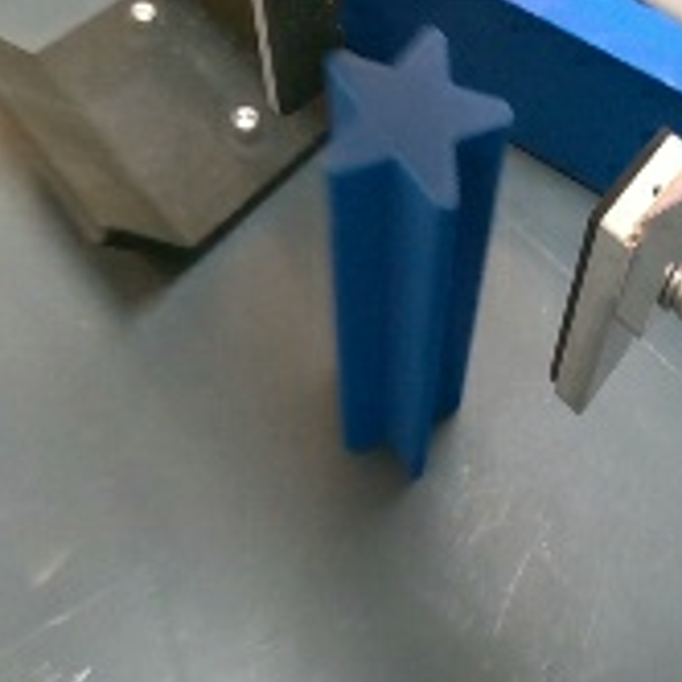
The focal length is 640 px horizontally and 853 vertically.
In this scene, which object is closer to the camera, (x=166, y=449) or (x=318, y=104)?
(x=166, y=449)

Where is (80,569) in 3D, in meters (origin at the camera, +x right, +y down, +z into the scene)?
(-0.080, 0.053, 0.206)

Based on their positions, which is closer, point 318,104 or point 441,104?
point 441,104

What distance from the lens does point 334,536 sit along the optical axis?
205mm

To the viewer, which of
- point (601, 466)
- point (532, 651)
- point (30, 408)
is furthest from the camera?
point (30, 408)

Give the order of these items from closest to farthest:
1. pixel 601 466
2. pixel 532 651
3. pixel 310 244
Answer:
pixel 532 651, pixel 601 466, pixel 310 244

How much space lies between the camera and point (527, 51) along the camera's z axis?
9.53 inches

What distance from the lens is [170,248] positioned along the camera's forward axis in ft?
0.788

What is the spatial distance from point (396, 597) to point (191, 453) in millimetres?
77

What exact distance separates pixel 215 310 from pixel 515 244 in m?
0.117

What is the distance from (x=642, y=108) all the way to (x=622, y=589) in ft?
0.423

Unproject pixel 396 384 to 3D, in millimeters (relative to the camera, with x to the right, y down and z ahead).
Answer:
(17, 10, 189)

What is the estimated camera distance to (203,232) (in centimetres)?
25.1

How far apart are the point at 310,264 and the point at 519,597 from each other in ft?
0.392

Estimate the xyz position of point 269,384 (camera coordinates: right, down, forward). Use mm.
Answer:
(-25, 11, 229)

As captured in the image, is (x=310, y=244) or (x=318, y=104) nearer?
(x=310, y=244)

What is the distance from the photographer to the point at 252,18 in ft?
0.909

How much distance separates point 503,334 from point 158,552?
0.130 meters

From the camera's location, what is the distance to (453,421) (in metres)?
0.220

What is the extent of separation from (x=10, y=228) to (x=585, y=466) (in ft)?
0.754

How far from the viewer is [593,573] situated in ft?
0.639

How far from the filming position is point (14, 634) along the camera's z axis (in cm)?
19.9

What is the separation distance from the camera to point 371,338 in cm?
17.8
